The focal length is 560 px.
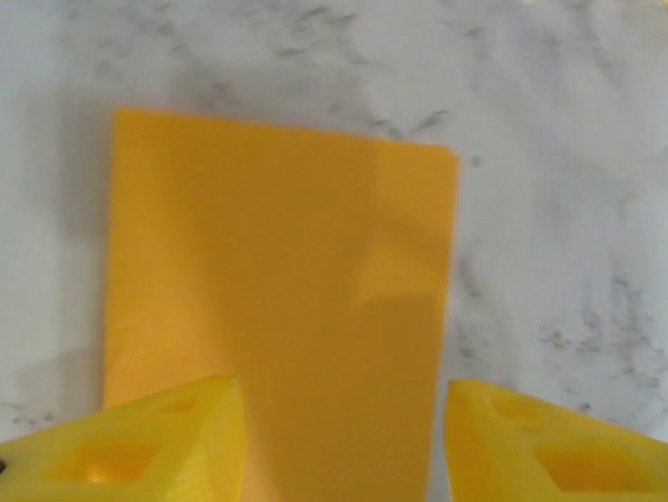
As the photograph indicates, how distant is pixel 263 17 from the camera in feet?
0.391

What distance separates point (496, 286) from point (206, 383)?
12.1 cm

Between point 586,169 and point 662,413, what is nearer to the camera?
point 586,169

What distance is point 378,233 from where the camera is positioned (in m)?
0.147

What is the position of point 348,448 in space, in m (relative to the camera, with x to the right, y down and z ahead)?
(0.004, 0.053, 0.152)

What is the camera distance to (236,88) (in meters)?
0.118

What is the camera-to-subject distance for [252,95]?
0.395 ft

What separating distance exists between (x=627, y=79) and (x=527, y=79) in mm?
69

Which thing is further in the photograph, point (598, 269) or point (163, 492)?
point (598, 269)

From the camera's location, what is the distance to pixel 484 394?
0.275ft

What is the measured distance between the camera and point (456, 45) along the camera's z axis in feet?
0.515

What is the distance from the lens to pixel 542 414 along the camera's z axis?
0.077 m

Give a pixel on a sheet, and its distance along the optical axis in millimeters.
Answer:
[277, 278], 130 millimeters

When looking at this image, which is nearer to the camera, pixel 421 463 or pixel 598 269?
pixel 421 463

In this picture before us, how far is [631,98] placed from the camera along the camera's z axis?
0.225 metres

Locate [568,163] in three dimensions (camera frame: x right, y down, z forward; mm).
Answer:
(85, -32, 202)

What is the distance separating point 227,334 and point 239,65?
0.058 meters

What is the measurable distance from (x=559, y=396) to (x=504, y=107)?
117 mm
